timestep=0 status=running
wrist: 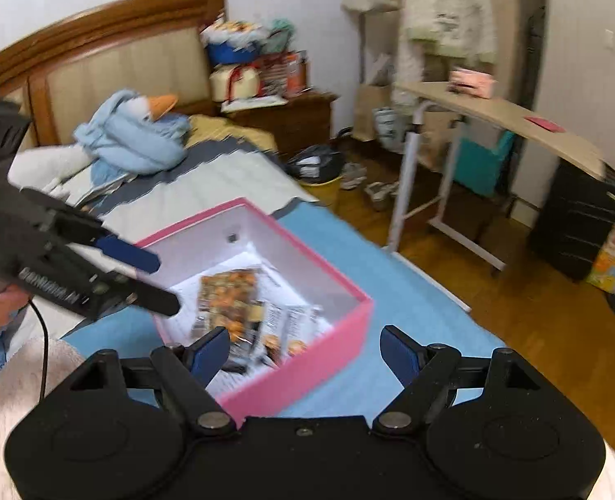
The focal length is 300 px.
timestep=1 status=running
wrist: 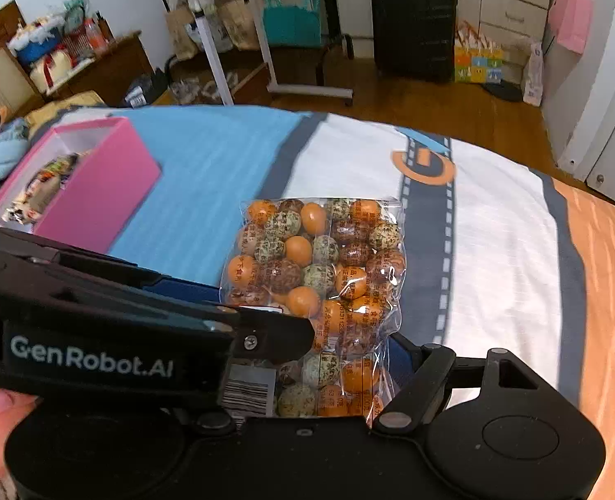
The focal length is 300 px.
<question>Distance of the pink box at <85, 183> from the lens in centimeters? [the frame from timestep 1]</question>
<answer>28.1 cm</answer>
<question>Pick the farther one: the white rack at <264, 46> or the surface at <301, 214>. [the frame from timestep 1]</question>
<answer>the white rack at <264, 46></answer>
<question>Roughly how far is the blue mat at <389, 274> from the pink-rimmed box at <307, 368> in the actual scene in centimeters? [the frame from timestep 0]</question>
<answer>25.1 cm</answer>
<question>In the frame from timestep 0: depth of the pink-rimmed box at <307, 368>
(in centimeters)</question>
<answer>30.5 cm</answer>
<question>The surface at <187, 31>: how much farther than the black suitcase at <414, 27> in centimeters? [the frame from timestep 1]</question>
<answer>26.4 cm</answer>
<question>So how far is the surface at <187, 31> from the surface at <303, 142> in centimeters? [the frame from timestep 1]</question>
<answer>148.7 cm</answer>
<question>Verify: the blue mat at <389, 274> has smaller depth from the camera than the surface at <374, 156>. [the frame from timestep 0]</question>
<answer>yep</answer>
